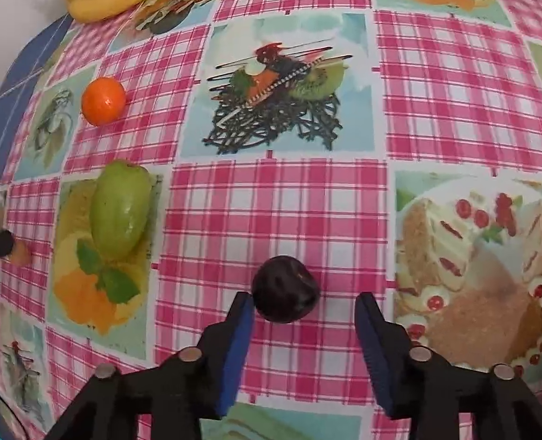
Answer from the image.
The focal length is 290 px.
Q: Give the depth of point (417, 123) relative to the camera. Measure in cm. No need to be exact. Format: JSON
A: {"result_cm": 14}
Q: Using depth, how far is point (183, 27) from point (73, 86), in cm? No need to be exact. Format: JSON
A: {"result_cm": 14}
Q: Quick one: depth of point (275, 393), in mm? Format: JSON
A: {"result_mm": 127}
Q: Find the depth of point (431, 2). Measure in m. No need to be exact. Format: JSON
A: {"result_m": 0.15}
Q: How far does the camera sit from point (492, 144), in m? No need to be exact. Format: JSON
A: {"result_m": 0.12}
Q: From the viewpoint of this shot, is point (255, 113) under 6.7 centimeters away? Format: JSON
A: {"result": false}
